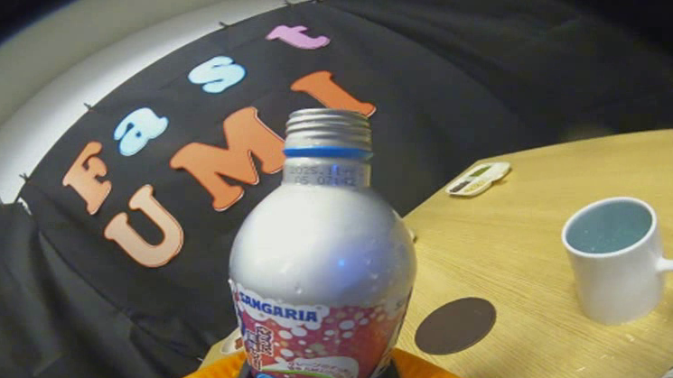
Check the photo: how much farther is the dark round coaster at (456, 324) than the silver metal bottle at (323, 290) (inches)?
around 7.7 in
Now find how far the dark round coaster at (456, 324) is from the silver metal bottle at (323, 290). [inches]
around 10.7 in
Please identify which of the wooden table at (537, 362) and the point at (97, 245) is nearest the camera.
the wooden table at (537, 362)
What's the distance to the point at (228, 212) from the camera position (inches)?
around 35.6 in
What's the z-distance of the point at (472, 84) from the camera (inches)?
around 33.3 in
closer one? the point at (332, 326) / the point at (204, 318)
the point at (332, 326)
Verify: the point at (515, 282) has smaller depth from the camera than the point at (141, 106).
yep
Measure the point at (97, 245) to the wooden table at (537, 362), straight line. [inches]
around 51.2 in
